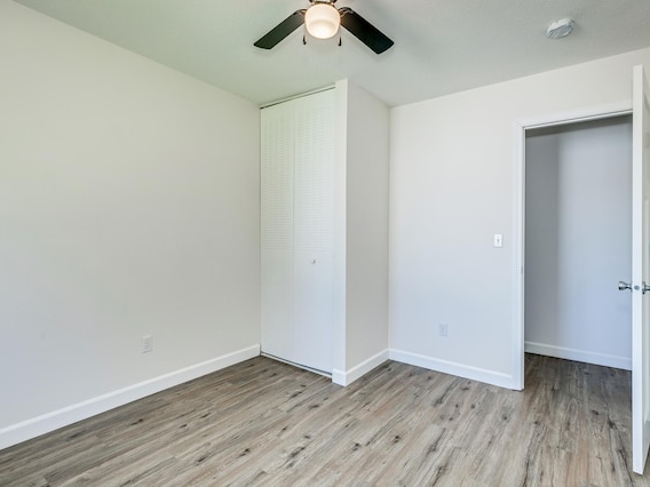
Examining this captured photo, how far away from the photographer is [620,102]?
2.40 metres

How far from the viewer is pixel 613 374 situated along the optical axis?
10.2 ft

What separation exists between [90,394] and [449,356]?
2.76 metres

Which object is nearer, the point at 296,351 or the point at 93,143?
the point at 93,143

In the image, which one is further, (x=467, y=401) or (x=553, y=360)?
(x=553, y=360)

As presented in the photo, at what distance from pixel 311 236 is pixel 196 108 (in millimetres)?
1431

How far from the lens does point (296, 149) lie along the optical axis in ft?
10.7

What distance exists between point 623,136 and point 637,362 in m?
2.41

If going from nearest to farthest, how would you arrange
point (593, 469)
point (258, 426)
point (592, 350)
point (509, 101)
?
point (593, 469)
point (258, 426)
point (509, 101)
point (592, 350)

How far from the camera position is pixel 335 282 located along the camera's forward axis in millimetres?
2970

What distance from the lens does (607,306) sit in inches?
131

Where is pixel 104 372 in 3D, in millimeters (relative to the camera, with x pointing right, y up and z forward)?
(-1495, -874, 2474)

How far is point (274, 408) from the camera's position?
2549mm

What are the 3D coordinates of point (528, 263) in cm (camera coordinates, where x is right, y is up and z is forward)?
(215, -21, 375)

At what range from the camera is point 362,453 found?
6.68ft

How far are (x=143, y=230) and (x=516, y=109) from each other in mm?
3007

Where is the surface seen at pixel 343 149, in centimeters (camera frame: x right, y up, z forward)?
(15, 76, 289)

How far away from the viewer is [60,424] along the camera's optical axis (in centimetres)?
227

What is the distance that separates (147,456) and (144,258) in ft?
4.28

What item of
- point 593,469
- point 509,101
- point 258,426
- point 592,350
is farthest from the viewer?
point 592,350

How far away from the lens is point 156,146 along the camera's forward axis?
108 inches

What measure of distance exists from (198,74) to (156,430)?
2.60 meters

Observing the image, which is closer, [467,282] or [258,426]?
[258,426]
